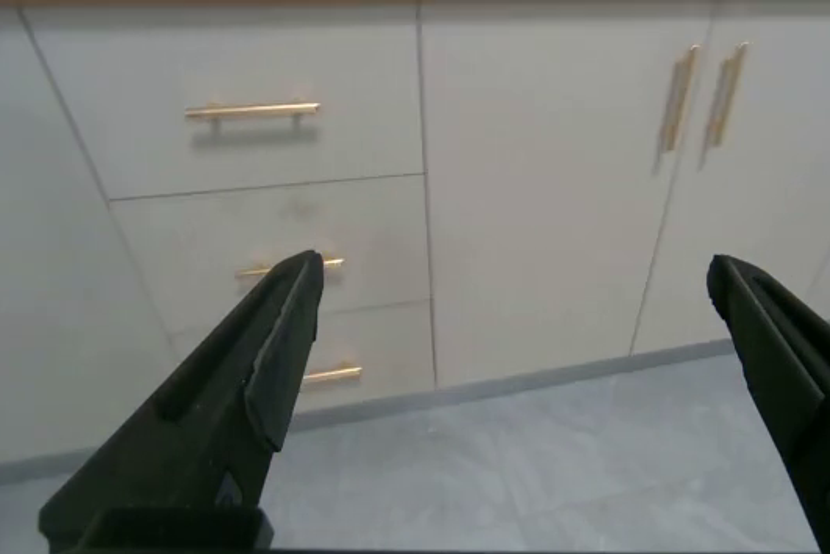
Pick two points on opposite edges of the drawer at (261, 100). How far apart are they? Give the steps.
Real span: about 38.9 cm
Edges: (66, 103), (417, 98)
Span in pixels = sqrt((417 - 66)^2 + (103 - 98)^2) = 351 px
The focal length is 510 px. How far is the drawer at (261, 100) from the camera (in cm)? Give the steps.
Depth = focal length * real span / span in pixels = 510 * 38.9 / 351 = 56.5 cm
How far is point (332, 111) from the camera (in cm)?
62.7
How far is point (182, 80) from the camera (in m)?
0.566
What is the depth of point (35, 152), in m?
0.574
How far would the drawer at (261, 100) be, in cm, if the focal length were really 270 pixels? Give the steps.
Depth = focal length * real span / span in pixels = 270 * 38.9 / 351 = 29.9 cm
